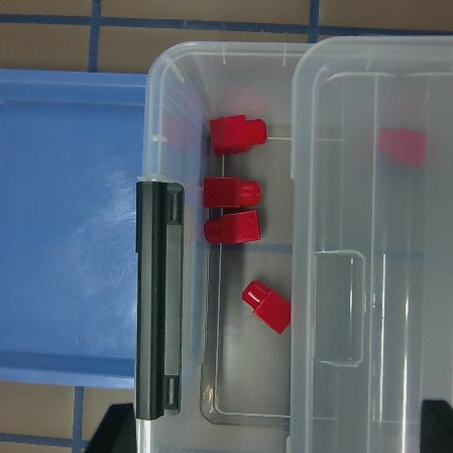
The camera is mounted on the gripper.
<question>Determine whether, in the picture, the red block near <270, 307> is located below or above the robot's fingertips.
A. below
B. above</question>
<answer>B.</answer>
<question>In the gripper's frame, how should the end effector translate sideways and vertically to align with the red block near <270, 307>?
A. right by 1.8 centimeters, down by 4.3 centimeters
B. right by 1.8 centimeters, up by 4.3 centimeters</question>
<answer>A.</answer>
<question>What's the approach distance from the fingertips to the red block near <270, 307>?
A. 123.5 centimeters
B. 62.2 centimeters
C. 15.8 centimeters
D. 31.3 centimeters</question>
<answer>D.</answer>
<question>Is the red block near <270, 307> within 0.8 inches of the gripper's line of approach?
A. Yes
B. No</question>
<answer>B.</answer>
